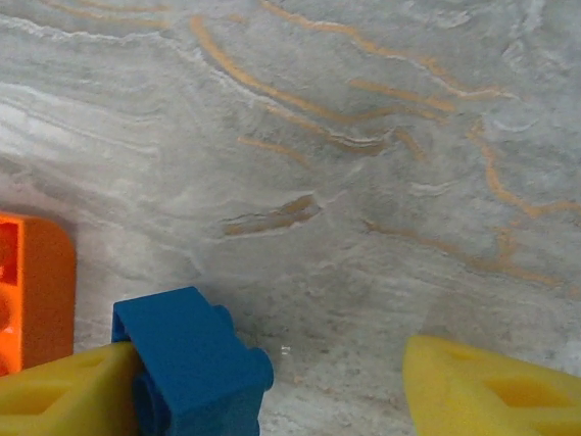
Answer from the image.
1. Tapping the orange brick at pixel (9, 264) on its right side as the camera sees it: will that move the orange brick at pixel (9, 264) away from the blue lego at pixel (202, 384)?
Yes.
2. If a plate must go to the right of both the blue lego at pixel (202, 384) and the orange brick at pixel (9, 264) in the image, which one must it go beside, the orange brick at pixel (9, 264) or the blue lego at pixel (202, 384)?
The blue lego.
